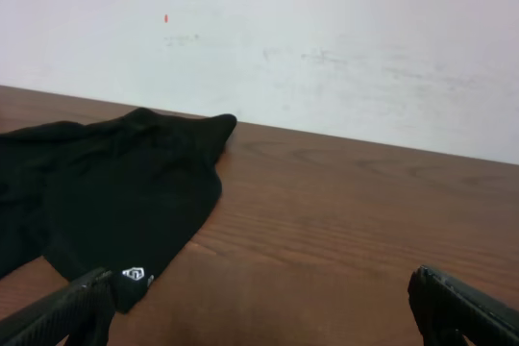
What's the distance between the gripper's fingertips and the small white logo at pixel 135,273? 221 millimetres
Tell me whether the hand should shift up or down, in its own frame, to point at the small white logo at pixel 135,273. down
